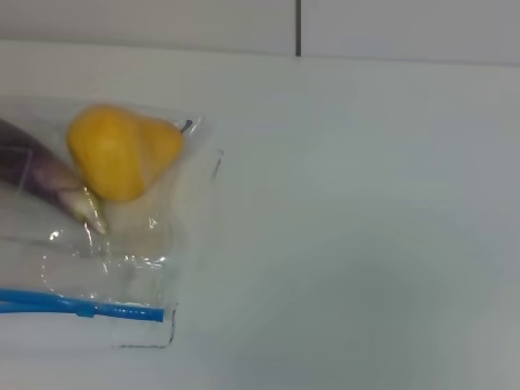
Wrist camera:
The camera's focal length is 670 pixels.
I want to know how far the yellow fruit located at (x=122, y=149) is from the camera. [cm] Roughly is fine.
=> 51 cm
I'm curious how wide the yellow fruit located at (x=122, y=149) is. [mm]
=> 73 mm
